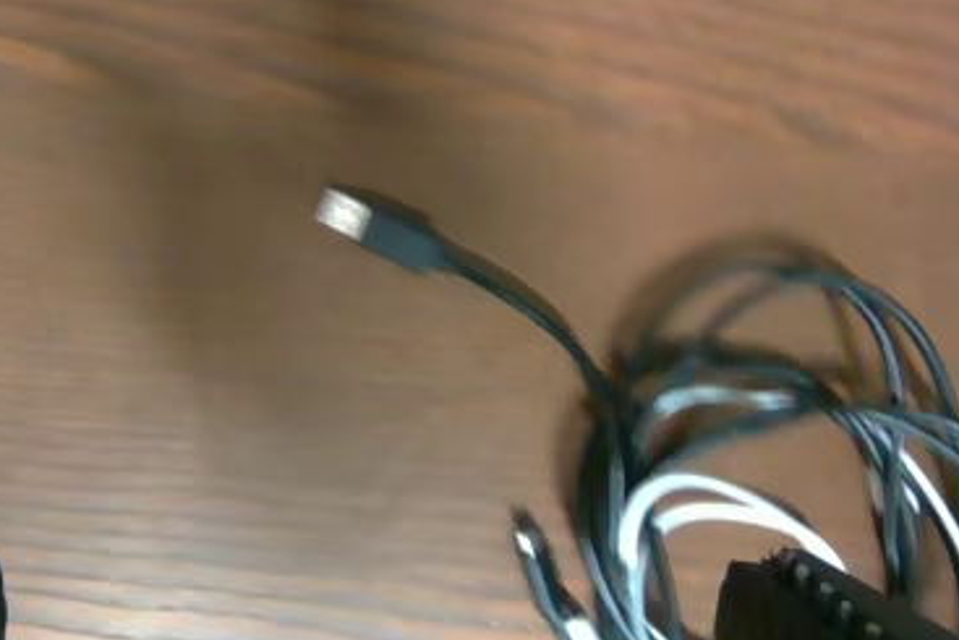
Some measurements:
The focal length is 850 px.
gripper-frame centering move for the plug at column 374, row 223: Right 3 millimeters / down 30 millimeters.
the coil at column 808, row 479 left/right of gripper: Right.
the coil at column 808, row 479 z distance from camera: 296 millimeters.
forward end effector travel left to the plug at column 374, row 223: 196 millimeters.
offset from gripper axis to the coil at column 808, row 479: Right 155 millimeters / down 115 millimeters.
